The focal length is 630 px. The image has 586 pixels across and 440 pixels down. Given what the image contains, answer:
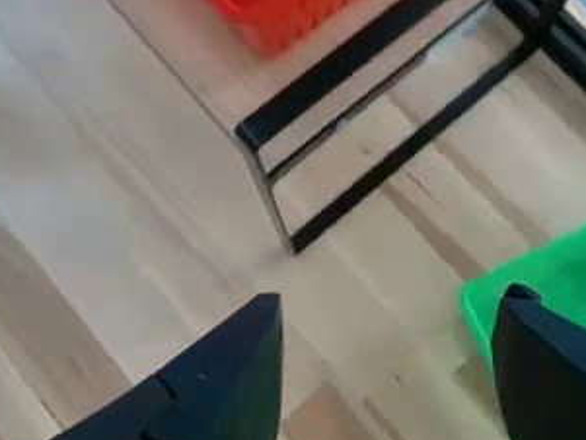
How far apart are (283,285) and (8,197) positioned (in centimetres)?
17.4

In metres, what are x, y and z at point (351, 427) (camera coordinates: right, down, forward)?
(0.033, 0.114, 0.348)

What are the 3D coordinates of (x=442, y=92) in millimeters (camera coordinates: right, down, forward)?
(96, -81, 394)

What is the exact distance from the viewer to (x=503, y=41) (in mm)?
400

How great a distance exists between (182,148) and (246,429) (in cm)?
33.1

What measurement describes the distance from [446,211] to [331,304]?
0.293 ft

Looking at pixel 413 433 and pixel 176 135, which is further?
pixel 176 135

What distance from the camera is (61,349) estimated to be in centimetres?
36.5

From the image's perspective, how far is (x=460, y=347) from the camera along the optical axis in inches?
14.04

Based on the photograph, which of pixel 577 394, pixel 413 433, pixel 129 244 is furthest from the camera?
pixel 129 244

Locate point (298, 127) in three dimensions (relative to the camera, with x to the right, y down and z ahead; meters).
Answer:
(0.002, -0.031, 0.208)

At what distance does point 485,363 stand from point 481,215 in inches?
3.43

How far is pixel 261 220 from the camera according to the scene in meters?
0.380

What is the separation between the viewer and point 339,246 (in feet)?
1.227

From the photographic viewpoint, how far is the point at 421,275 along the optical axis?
0.368 meters

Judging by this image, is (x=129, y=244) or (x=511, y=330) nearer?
(x=511, y=330)

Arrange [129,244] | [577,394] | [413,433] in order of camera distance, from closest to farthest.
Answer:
[577,394], [413,433], [129,244]

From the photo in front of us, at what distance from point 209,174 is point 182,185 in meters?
0.018

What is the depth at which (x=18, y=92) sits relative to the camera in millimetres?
406

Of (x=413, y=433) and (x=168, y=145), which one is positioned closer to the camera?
(x=413, y=433)

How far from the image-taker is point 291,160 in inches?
9.02

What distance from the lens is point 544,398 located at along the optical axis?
0.272ft
